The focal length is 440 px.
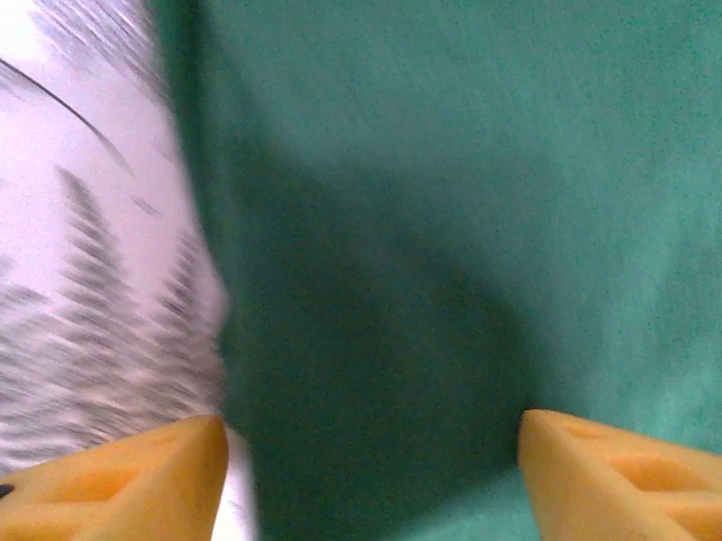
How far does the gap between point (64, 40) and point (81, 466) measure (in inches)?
3.50

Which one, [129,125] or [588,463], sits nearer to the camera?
[588,463]

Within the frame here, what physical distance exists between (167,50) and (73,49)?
0.02 meters

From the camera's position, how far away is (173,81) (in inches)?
4.03

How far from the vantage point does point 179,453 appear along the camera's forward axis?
7.4cm

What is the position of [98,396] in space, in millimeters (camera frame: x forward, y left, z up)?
(96, 59, -28)

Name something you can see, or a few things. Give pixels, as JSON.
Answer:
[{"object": "green cloth", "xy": [451, 203]}]

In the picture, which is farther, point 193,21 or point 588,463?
point 193,21

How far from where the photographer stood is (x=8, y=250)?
9.1cm

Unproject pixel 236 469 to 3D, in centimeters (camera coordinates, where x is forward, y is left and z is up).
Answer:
(10.4, 3.0, -4.7)

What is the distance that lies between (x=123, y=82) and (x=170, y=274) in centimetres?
4.5

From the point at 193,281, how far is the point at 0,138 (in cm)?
4.9

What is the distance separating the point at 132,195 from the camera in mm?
100

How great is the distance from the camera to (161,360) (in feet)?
0.33

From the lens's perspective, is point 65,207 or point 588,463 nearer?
point 588,463

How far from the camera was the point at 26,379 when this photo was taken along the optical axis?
0.09 meters

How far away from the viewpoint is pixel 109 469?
0.232 feet

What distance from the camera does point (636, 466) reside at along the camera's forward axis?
0.231 ft
